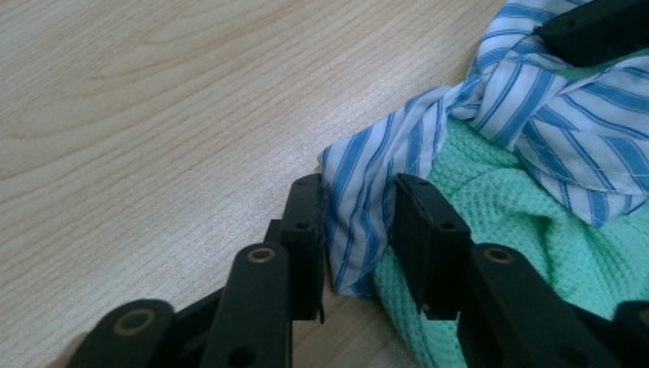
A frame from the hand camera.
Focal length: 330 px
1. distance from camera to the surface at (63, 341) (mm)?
About 99 millimetres.
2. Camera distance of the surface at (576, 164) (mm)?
About 102 millimetres.
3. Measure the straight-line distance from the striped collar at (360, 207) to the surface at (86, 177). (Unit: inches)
About 3.5 inches.
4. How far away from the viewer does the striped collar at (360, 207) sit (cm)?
About 8.9 centimetres.
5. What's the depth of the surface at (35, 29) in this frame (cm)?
About 11.4 centimetres.
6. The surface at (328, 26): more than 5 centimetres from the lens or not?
Yes.
